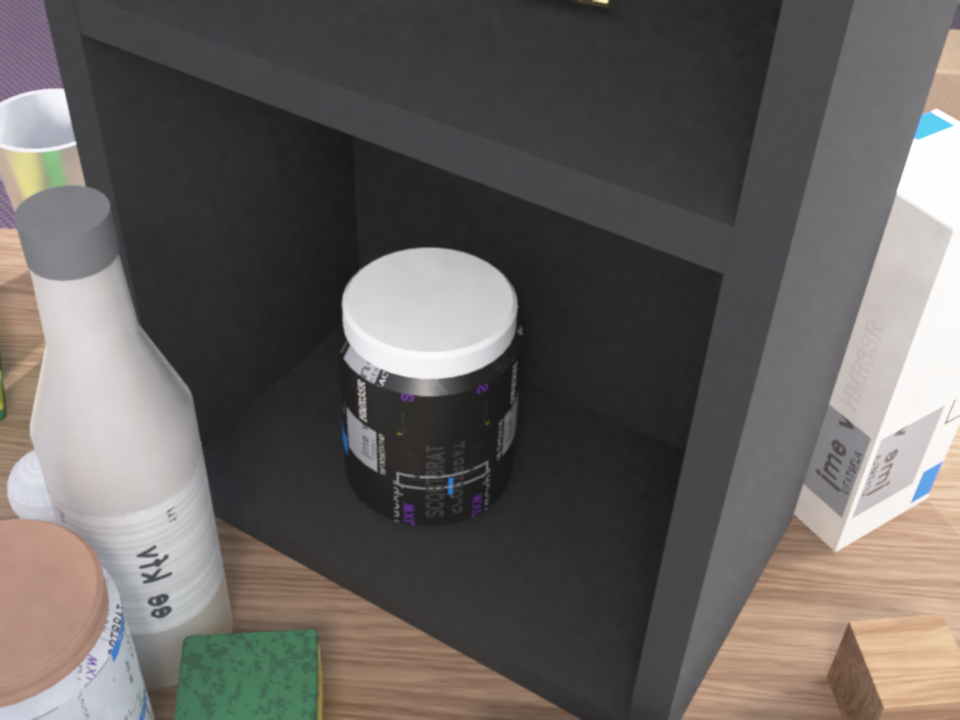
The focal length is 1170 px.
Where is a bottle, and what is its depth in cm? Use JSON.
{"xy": [120, 434], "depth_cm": 41.8}
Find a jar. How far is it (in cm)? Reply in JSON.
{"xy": [429, 385], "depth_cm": 50.1}
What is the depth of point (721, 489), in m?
0.382
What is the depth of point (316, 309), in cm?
64.4
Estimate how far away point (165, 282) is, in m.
0.523
